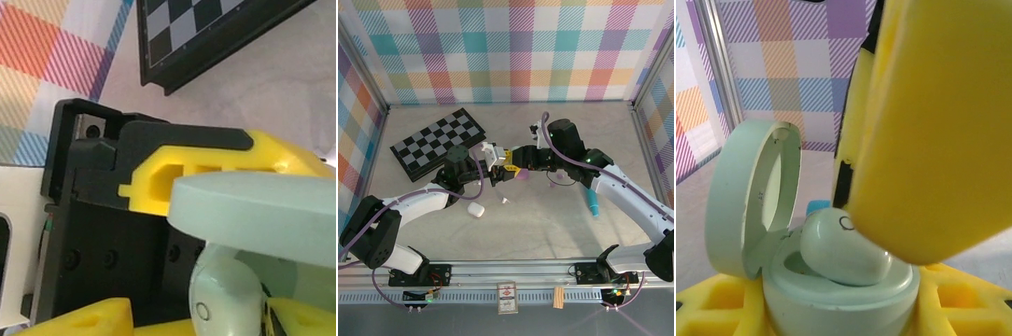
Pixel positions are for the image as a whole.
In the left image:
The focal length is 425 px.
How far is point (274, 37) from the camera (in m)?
0.45
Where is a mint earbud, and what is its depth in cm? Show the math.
Position in the image: (228, 316)
Edge pixels: (191, 307), (261, 307)
Apparent size = 261 - 191 = 70 px
Physical size: about 1.6 cm
Depth = focal length * physical size / apparent size = 425 * 1.6 / 70 = 9.7 cm
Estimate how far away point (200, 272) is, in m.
0.10
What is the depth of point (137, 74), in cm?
61.8
